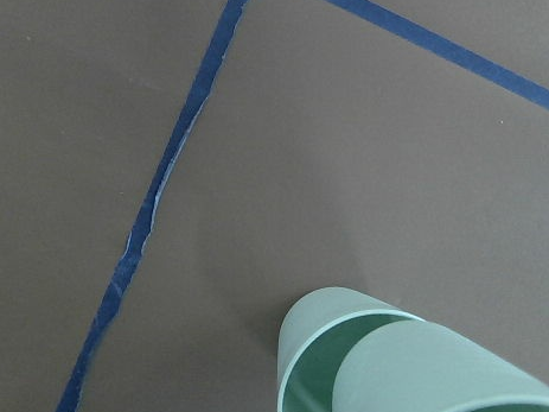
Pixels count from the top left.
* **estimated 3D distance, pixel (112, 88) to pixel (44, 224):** 3 inches.
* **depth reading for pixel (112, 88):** 11 inches.
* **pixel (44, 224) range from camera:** 11 inches.
